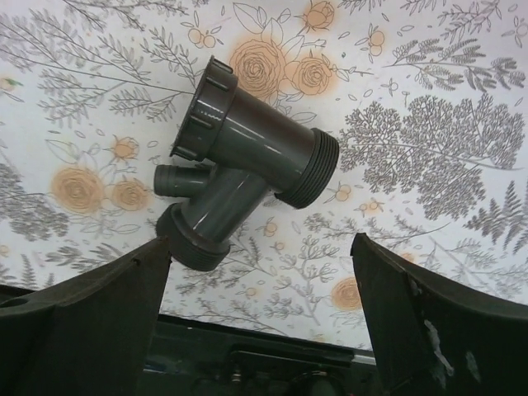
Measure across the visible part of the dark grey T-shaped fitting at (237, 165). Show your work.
Actual size ~ 11.9 cm
Opposite edges: (175, 257), (276, 110)
Size in pixels = sqrt((276 - 175)**2 + (257 - 110)**2) = 178 px
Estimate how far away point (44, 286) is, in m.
0.294
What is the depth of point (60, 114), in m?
0.239
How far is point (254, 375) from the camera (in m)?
0.344
